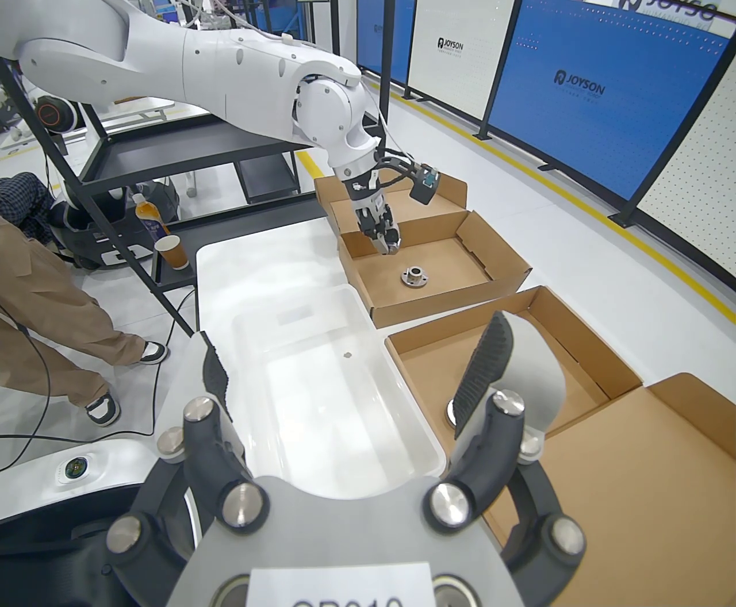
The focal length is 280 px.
**Question:** Is pixel column 462, row 98 farther from the camera than the white tray at column 275, row 396, or is it the other way around?
**Answer:** pixel column 462, row 98

**Question:** the depth at pixel column 563, row 62?
**Answer:** about 1.703 meters

**Question:** Between the flange at column 414, row 277 and the white tray at column 275, row 396, how far is it?
**Answer:** about 0.336 meters

